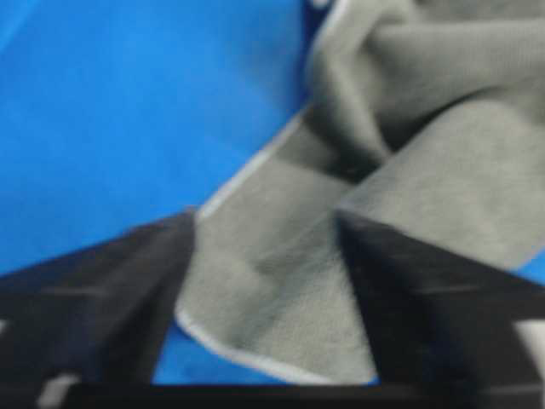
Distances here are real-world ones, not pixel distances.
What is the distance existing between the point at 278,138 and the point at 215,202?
2.08 inches

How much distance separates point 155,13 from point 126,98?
0.058 meters

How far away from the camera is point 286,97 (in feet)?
1.021

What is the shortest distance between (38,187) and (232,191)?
0.096m

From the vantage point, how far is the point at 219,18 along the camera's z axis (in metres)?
0.318

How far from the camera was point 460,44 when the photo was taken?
284 mm

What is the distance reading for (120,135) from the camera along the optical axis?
0.283 metres

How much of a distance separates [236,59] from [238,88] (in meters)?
0.019

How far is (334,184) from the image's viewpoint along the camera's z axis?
296mm

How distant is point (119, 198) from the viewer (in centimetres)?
27.0

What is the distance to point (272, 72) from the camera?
31.5cm

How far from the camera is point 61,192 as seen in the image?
266 millimetres

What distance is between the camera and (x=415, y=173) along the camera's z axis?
267 millimetres

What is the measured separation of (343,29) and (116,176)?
145 millimetres

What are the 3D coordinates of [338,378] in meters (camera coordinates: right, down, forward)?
(0.032, 0.076, 0.232)

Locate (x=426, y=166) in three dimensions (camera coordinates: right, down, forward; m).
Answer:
(0.081, -0.017, 0.268)

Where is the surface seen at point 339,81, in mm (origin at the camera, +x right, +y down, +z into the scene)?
(41, -64, 292)

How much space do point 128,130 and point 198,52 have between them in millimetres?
64
